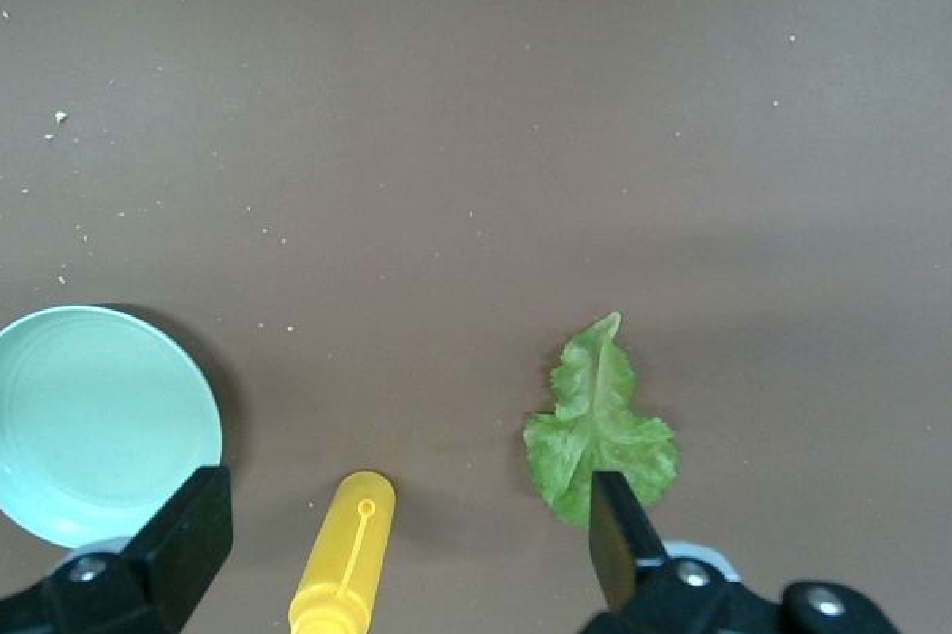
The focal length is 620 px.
Is the green lettuce leaf at (597,423) right of the gripper or left of it?
right
Is the yellow squeeze bottle at (342,560) right of the gripper or left of it?
left
Is the mint-green plate at (83,423) right of the gripper or left of it?
left
What's the distance from my viewpoint to the mint-green plate at (83,423)?
0.478m
How far do you have to raise or lower the gripper, in its own frame, to point straight at the yellow squeeze bottle at (342,560)?
down 0.147m
